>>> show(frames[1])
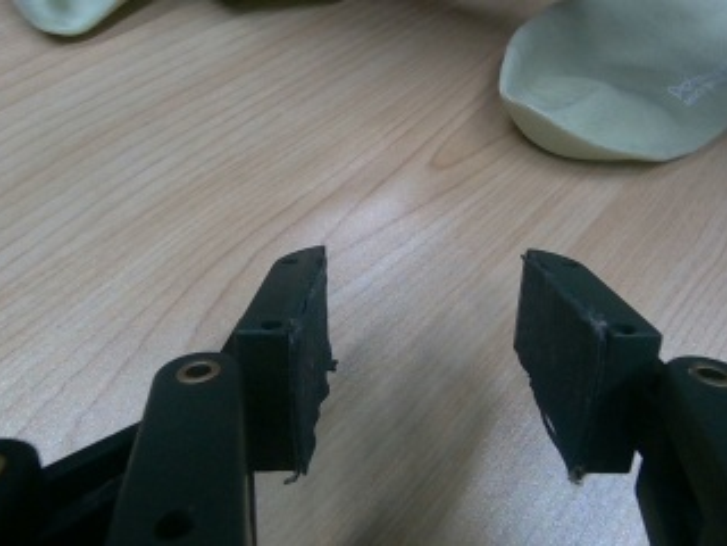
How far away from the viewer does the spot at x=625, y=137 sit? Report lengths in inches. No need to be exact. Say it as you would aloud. six inches
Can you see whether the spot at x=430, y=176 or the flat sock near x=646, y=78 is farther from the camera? the flat sock near x=646, y=78
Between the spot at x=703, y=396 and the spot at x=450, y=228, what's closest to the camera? the spot at x=703, y=396
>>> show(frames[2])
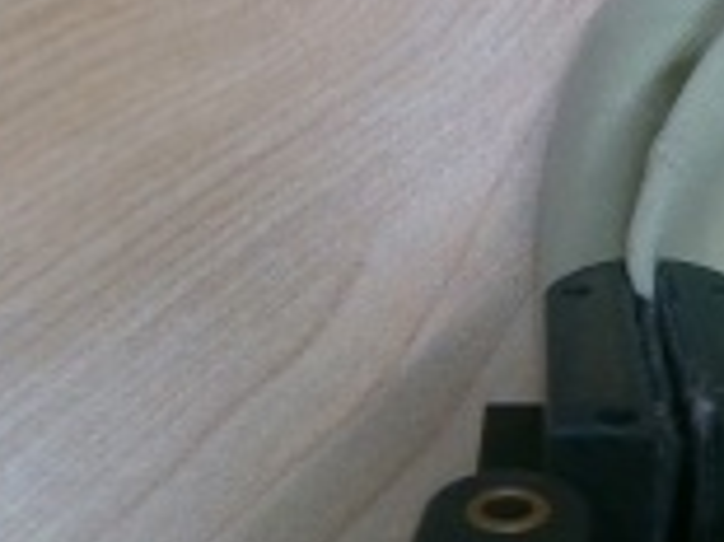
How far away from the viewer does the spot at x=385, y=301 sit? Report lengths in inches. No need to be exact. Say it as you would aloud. five inches
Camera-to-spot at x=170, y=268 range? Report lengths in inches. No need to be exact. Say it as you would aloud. five inches
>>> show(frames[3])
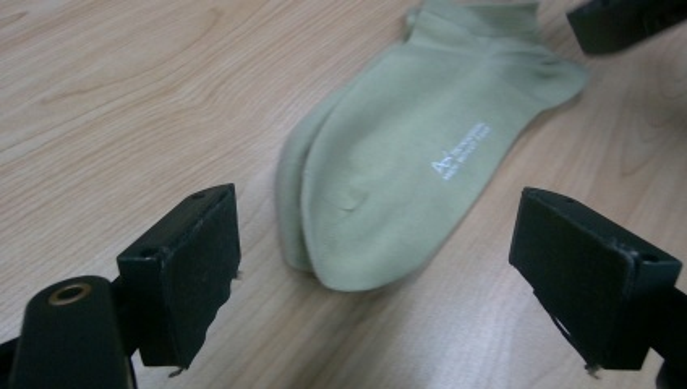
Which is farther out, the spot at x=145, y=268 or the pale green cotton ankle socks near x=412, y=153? the pale green cotton ankle socks near x=412, y=153
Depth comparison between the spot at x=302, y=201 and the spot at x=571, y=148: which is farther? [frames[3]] the spot at x=571, y=148
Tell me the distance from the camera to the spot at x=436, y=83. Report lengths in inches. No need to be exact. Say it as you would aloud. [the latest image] seven inches
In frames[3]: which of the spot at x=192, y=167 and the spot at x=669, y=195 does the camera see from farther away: the spot at x=669, y=195
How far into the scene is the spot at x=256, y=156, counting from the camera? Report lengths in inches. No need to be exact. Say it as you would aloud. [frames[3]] six inches
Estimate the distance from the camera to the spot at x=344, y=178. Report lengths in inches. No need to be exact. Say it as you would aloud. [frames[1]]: six inches
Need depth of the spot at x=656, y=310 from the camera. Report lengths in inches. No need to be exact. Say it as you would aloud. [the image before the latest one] four inches
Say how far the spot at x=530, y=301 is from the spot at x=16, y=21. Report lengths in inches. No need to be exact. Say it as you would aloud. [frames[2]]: three inches
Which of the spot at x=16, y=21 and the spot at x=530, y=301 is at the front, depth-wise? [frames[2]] the spot at x=530, y=301
